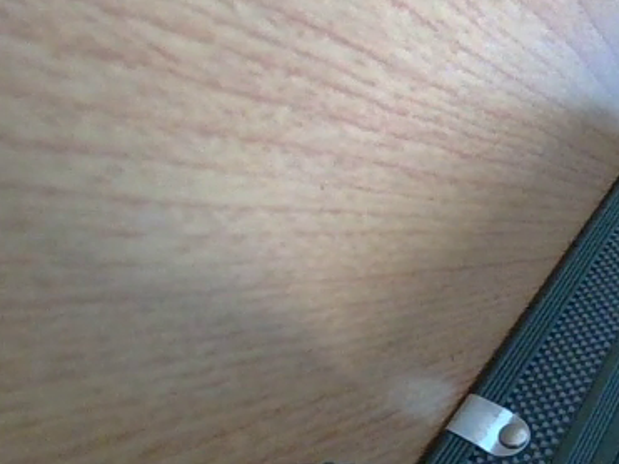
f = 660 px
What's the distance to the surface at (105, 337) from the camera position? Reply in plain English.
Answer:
Depth: 6.1 cm.
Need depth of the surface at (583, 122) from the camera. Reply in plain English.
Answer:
Roughly 15.9 cm from the viewpoint.
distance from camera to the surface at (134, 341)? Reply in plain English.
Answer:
I'd estimate 6.4 cm.
